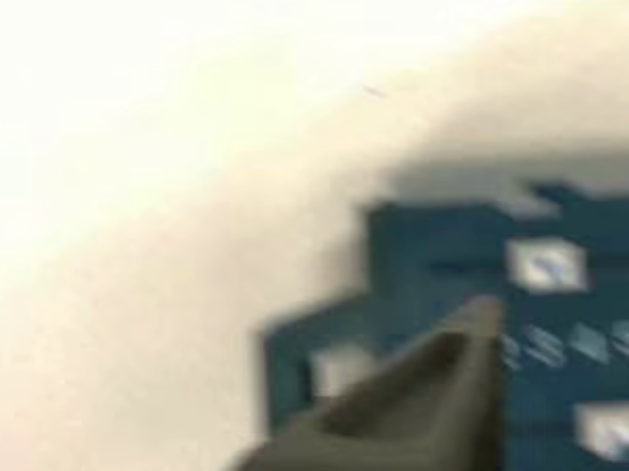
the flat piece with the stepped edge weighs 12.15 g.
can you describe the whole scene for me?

a blurry close-up shows a dark blue panel with stepped edges and some whitish patches, sitting on a pale surface. a dark, pointed gripper finger reaches in from the bottom and covers part of the panel. the upper left is very bright and washed out.

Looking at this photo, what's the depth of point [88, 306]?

427 mm

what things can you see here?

a dark blue panel, a gripper finger, a pale surface

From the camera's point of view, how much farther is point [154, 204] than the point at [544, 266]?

121 mm

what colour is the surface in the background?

pale cream or off-white

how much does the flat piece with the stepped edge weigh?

it weighs 12.15 g.

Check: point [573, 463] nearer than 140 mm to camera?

No

